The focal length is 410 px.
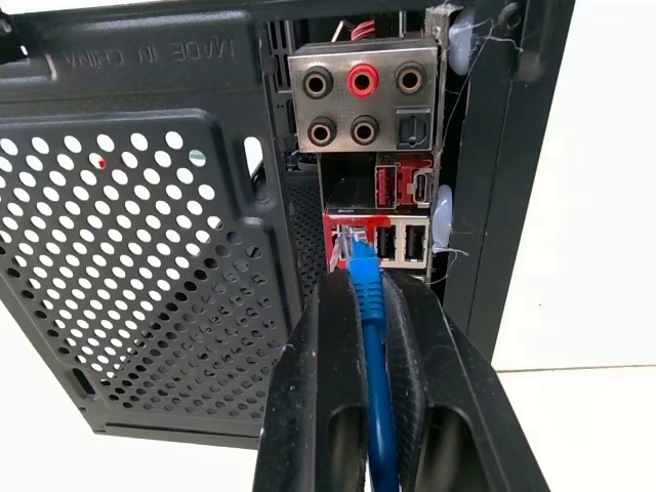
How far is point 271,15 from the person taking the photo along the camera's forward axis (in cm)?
9.4

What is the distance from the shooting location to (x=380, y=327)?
0.09 meters

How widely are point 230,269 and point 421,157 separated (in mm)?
73

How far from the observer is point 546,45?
0.09m

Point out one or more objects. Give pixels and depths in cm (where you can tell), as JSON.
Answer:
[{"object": "USB sockets", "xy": [402, 245], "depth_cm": 12.3}, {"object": "blue ethernet cable", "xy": [368, 292]}, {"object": "red-framed network port", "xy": [345, 239], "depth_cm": 12.6}]

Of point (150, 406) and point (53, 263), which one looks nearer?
point (53, 263)

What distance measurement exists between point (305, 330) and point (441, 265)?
2.92 inches

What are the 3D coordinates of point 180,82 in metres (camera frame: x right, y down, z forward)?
(-0.037, -0.042, 0.104)

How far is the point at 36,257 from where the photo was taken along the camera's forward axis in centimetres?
14.6

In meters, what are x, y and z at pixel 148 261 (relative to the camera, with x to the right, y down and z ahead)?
(-0.061, 0.006, 0.142)

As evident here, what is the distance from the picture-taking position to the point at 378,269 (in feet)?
0.34

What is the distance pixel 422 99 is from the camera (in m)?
0.10

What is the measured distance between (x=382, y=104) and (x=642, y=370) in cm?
24.0

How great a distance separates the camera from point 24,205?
0.436ft

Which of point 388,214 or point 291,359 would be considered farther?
point 388,214

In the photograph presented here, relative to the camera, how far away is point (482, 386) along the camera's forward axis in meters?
0.06

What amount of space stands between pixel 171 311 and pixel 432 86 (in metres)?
0.12

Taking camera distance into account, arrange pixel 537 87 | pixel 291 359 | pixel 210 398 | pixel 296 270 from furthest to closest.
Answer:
pixel 210 398 → pixel 296 270 → pixel 537 87 → pixel 291 359
